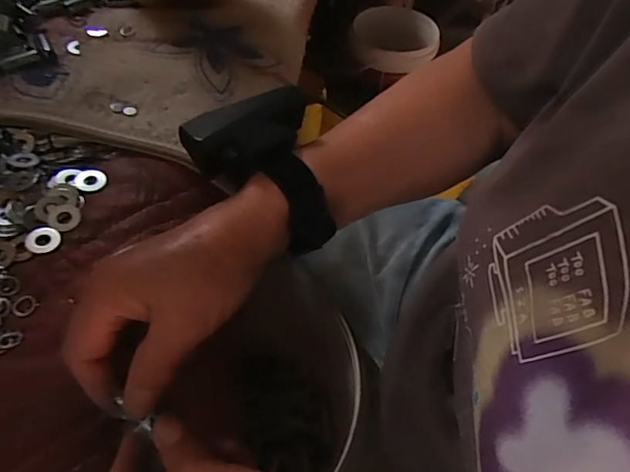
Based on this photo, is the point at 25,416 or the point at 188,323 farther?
the point at 25,416

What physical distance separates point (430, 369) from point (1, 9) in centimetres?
50.8

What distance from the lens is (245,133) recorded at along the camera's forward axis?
262 millimetres

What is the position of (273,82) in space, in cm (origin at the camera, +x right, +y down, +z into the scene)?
(-4.2, -15.5, 49.1)

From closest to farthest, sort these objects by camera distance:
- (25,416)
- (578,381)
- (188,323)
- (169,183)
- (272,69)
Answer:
(578,381) → (188,323) → (25,416) → (169,183) → (272,69)

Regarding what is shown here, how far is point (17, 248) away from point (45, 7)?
30.7cm

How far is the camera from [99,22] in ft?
1.653

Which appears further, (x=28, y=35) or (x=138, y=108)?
(x=28, y=35)

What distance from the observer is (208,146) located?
0.259 metres

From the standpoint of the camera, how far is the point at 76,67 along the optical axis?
0.445 meters

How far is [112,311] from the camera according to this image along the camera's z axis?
0.754 feet

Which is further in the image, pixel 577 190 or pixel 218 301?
pixel 218 301

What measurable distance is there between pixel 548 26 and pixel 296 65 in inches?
12.36

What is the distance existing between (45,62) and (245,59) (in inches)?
7.13

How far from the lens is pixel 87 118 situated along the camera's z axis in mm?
391

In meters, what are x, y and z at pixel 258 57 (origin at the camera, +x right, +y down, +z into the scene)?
(-0.057, -0.181, 0.492)

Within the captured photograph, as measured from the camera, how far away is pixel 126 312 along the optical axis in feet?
0.766

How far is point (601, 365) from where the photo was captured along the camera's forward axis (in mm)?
178

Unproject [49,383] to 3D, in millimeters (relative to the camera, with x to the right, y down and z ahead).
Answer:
(-147, 82, 269)

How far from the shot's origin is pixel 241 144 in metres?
0.263

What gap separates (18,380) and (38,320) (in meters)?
0.040

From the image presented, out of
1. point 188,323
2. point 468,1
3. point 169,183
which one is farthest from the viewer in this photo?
point 468,1

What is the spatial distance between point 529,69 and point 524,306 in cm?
13.5
